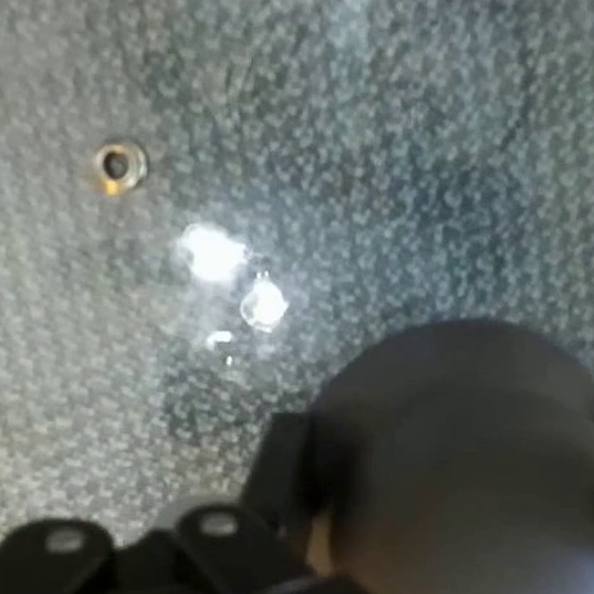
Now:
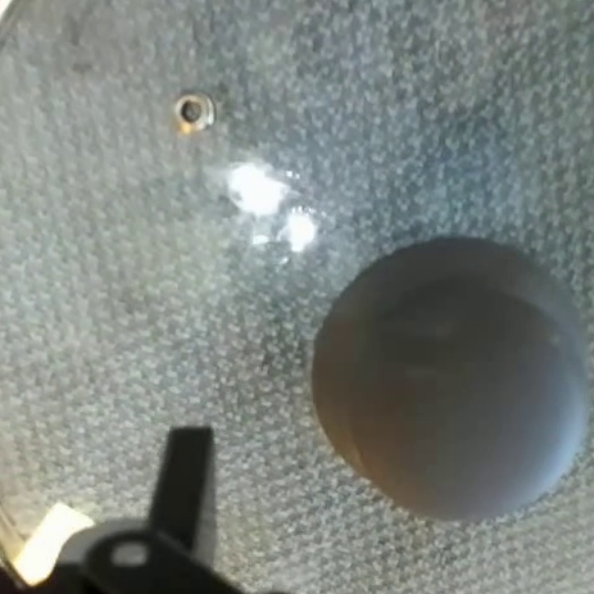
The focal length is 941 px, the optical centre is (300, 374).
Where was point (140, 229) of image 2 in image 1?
[60, 312]
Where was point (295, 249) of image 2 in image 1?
[259, 334]
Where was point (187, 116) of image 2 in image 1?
[112, 171]
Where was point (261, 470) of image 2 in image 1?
out of view
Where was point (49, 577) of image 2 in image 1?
on the gripper
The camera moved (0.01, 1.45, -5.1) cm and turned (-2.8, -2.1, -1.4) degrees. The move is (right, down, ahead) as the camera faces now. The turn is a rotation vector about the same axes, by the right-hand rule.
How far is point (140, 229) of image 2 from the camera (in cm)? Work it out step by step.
Same point in image 1: (60, 312)
Lens distortion: small
Corrected for the turn = (60, 312) rotated by (2.8, 2.1, 1.4) degrees = (98, 261)
Disparity in x = 98 - 140 = -42 px
Pixels from centre = 98 - 300 = -202 px
Depth = (focal length * move right - pixels from centre * move ahead) / disparity = (941 * 0.01 - (-202) * (-5.1)) / (-42) = (9.41 - 1030.2) / (-42) = -1020.79 / (-42) = 24.3 cm
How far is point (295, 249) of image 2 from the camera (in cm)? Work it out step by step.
Same point in image 1: (259, 334)
Lens distortion: small
Corrected for the turn = (259, 334) rotated by (2.8, 2.1, 1.4) degrees = (295, 287)
Disparity in y = 287 - 249 = 38 px
Pixels from centre = 287 - 374 = -87 px
Depth = (focal length * move down - pixels from centre * move ahead) / disparity = (941 * 1.45 - (-87) * (-5.1)) / 38 = (1364.45 - 443.7) / 38 = 920.75 / 38 = 24.2 cm
